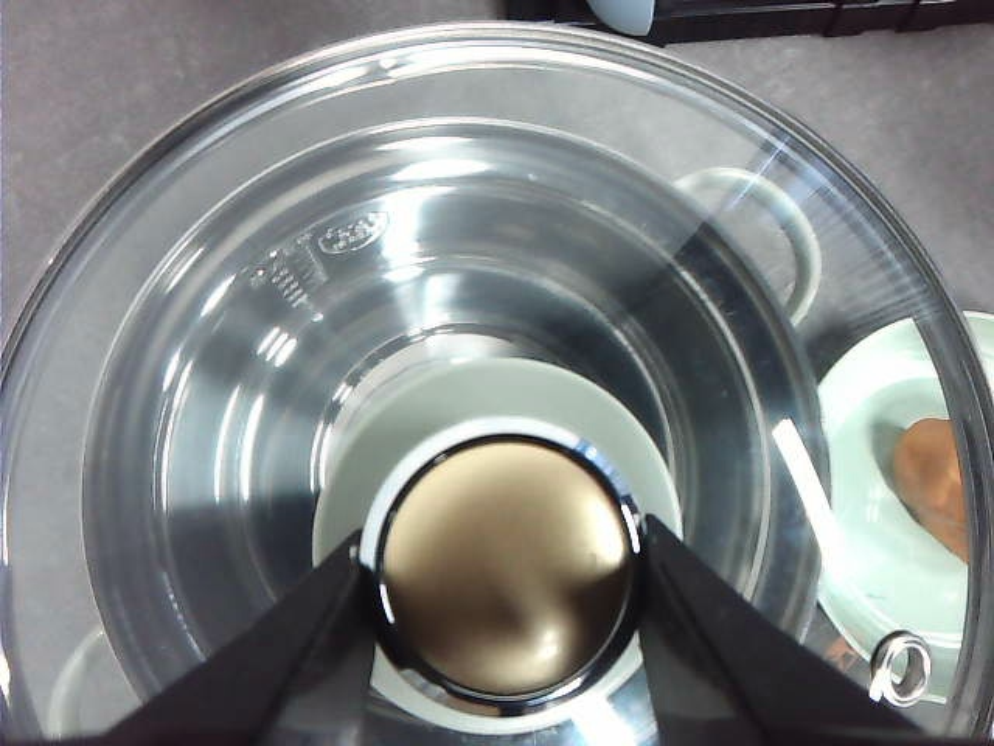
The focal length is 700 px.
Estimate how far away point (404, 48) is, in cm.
16.7
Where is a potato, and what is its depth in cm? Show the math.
Position in the image: (940, 473)
Opposite edges: (917, 421), (937, 539)
Size in pixels = sqrt((937 - 917)^2 + (539 - 421)^2) = 120 px
Real size: about 6.5 cm
Distance = focal length * real size / size in pixels = 700 * 6.5 / 120 = 37.9 cm
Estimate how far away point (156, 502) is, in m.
0.220
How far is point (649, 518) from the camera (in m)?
0.122
